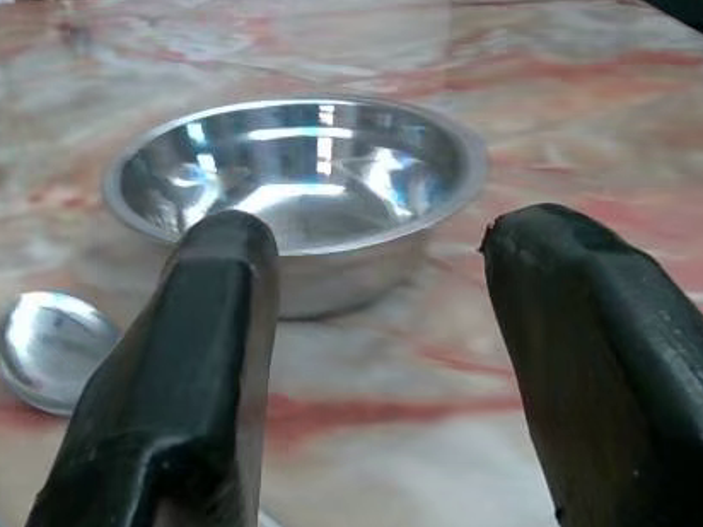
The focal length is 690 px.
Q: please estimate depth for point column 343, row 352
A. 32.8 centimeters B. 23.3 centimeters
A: B
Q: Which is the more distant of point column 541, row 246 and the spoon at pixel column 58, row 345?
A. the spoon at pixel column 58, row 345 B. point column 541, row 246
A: A
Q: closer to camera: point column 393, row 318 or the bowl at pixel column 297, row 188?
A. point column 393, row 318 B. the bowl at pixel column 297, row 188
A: A
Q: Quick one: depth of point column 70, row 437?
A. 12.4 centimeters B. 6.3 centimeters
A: B
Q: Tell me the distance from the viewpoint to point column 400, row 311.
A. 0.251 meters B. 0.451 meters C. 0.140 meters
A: A
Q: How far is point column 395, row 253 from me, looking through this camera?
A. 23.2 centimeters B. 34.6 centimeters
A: A
